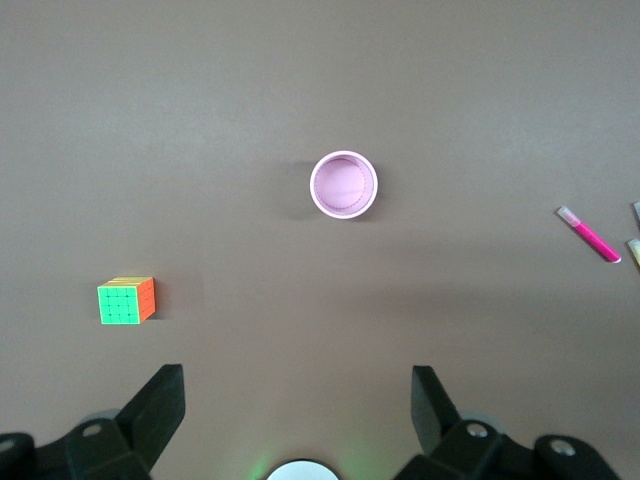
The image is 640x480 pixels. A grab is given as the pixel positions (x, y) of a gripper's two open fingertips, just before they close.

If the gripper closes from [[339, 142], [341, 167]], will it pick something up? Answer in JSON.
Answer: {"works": true}

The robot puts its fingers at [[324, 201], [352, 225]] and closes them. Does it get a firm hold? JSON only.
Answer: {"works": false, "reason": "finger_hits_object"}

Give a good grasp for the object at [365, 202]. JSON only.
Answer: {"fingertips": [[347, 166], [353, 146]]}

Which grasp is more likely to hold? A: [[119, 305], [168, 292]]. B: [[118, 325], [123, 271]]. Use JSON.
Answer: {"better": "B", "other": "finger_hits_object"}

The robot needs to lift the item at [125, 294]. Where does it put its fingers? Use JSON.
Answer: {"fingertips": [[126, 273], [143, 324]]}

